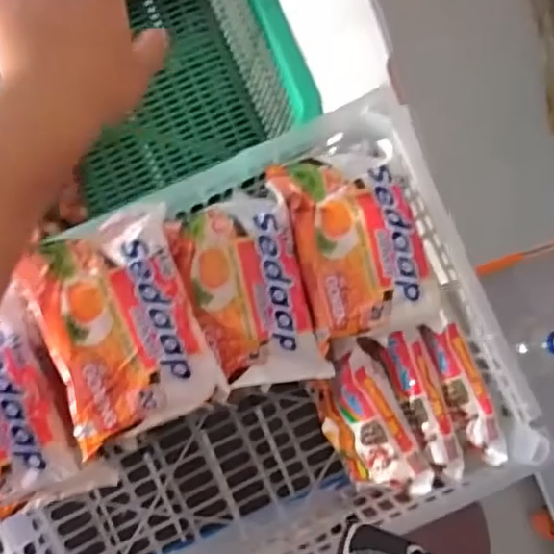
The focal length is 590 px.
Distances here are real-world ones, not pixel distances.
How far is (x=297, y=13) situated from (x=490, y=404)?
1.982ft

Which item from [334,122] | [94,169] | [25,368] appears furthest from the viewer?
[94,169]

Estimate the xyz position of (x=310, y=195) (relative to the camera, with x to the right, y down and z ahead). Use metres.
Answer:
(0.025, -0.055, 0.462)

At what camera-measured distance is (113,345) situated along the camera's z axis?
0.402 meters

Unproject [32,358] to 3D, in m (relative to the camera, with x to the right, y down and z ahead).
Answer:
(-0.172, 0.061, 0.413)

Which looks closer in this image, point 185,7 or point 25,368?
point 25,368

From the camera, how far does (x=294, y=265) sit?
454 millimetres

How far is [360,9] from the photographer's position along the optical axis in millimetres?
796

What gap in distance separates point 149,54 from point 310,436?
0.351 meters

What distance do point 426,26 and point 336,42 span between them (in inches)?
8.28

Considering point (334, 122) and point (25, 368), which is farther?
point (334, 122)

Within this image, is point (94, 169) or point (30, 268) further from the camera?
point (94, 169)

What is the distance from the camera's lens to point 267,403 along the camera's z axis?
56.7 cm

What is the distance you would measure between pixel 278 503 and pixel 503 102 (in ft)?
2.345

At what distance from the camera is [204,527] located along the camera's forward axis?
1.766 ft

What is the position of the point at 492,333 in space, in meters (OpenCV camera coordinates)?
(0.167, 0.048, 0.458)

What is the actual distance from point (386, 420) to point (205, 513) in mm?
204

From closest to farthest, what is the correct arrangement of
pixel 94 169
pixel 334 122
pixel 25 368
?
1. pixel 25 368
2. pixel 334 122
3. pixel 94 169

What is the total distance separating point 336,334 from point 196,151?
0.253 m

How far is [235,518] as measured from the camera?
1.793 feet

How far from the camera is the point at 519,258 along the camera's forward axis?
2.434 feet

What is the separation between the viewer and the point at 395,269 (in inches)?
17.84

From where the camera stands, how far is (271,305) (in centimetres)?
44.7
